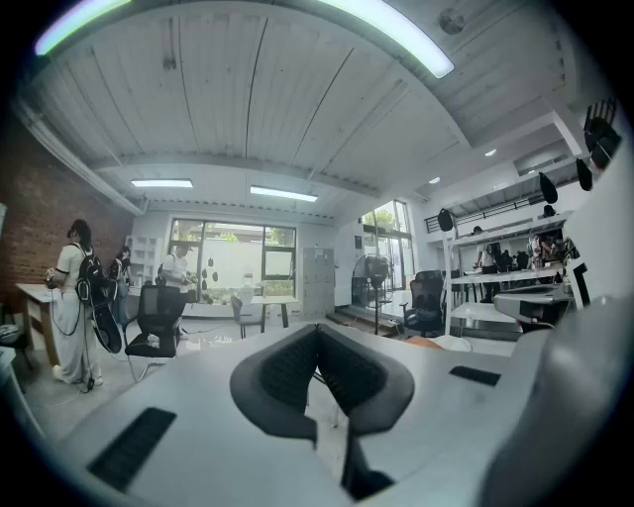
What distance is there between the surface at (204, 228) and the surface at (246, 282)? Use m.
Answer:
2.08 m
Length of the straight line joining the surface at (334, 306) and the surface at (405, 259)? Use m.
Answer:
5.24 m
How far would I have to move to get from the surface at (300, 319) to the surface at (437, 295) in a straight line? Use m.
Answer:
3.28 m
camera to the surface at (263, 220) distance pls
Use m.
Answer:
4.36 m
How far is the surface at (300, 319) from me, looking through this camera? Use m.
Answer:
3.90 m
